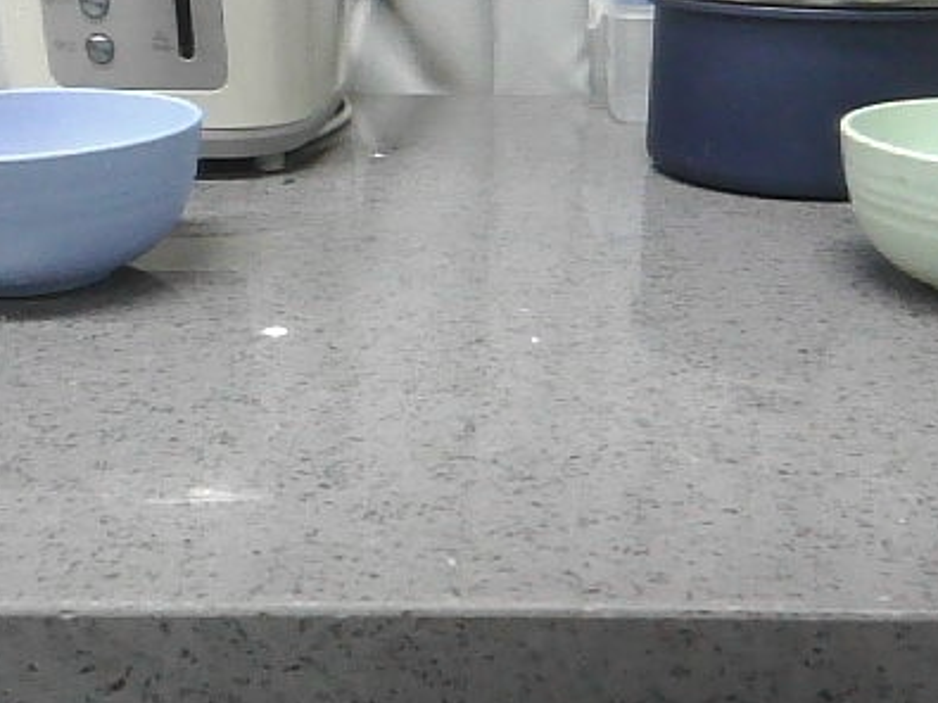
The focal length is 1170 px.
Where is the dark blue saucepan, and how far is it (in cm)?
(758, 65), 52.8 cm
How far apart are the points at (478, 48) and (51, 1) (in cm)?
37.2
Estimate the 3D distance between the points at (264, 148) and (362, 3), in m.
0.351
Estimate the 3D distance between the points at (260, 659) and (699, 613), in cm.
9.3
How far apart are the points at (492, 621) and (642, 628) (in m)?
0.031
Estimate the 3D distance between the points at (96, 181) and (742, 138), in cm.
29.5
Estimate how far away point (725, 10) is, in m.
0.527
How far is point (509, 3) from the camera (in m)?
0.799
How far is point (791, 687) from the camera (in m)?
0.250
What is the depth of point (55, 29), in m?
0.552
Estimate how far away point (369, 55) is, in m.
0.881
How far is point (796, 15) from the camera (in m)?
0.515
